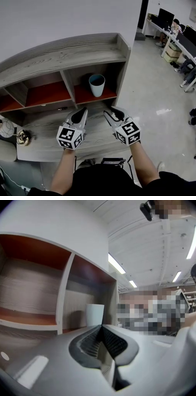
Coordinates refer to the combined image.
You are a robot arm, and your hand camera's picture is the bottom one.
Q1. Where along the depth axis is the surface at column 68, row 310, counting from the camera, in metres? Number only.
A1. 0.246

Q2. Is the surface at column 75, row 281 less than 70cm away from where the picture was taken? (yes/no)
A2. Yes.

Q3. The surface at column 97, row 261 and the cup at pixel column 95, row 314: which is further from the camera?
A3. surface at column 97, row 261

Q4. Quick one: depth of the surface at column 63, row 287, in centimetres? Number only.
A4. 12.9

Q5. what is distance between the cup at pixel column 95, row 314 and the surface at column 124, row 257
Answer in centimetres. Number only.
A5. 241.0

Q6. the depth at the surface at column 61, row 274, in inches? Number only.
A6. 9.2

